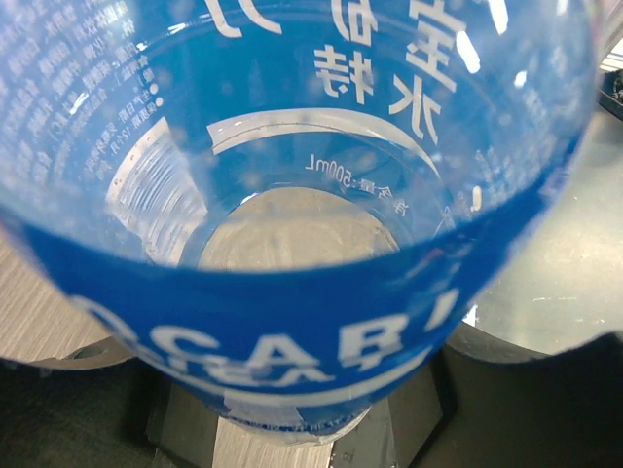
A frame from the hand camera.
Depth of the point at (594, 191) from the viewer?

57cm.

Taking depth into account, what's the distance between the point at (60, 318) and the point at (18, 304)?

5cm.

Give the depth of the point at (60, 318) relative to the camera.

38cm.

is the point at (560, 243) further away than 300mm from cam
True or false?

True.

